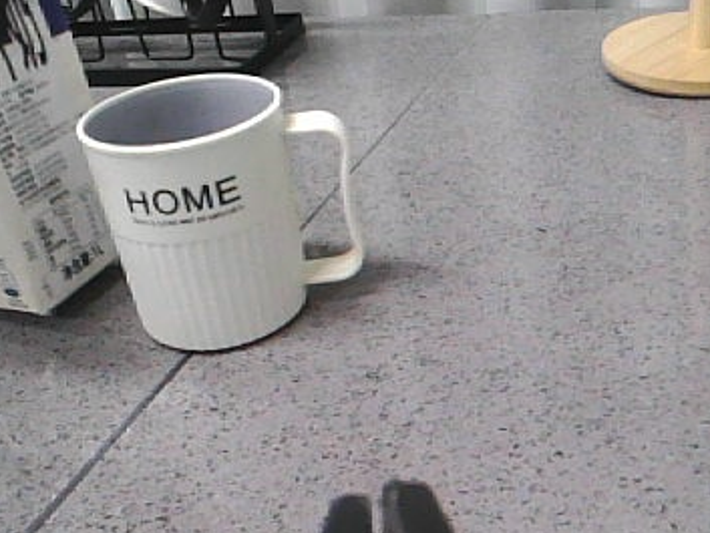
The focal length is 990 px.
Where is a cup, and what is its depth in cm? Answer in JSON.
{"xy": [188, 153], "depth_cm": 37.2}
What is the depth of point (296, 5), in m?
0.846
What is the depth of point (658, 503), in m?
0.318
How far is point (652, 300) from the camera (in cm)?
41.7
